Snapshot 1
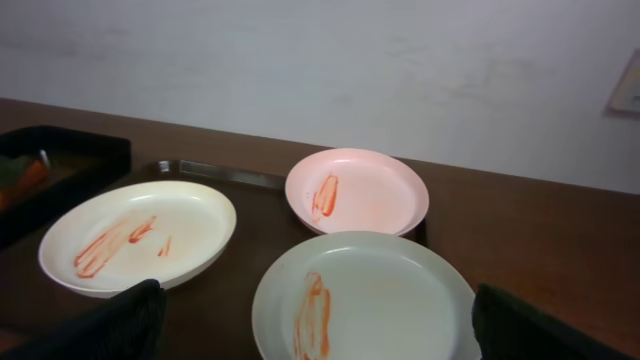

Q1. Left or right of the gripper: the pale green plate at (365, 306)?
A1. Right!

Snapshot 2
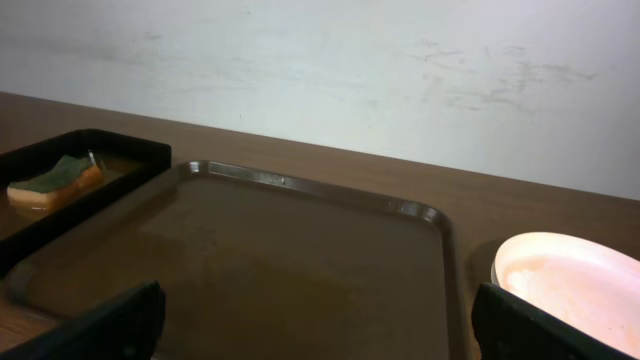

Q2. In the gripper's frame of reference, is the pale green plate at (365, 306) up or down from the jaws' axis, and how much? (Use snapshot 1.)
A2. About 16.1 centimeters down.

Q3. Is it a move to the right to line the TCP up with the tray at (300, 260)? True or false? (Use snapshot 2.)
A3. False

